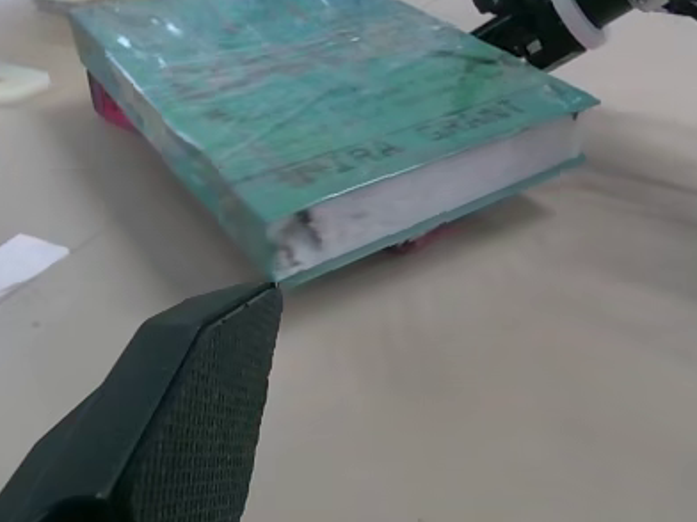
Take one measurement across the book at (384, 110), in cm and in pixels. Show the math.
Actual size ≈ 18.7 cm
Opposite edges: (156, 147), (562, 83)
Size in the image = √((562 − 156)² + (147 − 83)²) = 411 px
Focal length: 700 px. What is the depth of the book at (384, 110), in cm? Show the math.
Distance = focal length × actual size / size in the image = 700 × 18.7 / 411 = 31.8 cm
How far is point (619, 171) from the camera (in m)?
0.374
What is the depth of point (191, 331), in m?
0.075
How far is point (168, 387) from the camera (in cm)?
6.7
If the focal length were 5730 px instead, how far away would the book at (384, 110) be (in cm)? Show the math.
Distance = focal length × actual size / size in the image = 5730 × 18.7 / 411 = 260.7 cm
